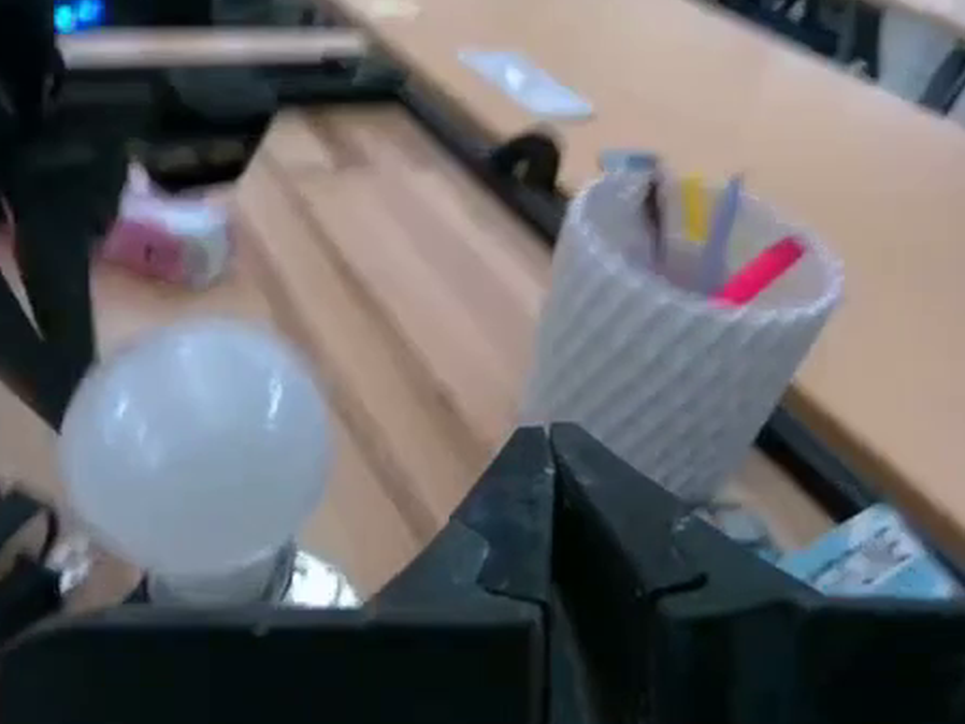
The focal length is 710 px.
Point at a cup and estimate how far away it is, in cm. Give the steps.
Pixel: (682, 351)
Edges: (552, 266), (788, 381)
Size in pixels = √((788 - 552)² + (381 - 266)²) = 263 px
Real size ≈ 10.6 cm
Depth = focal length × real size / size in pixels = 710 × 10.6 / 263 = 28.6 cm
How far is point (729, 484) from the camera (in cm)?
35.4
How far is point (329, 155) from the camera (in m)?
0.555
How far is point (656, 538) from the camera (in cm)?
7.0
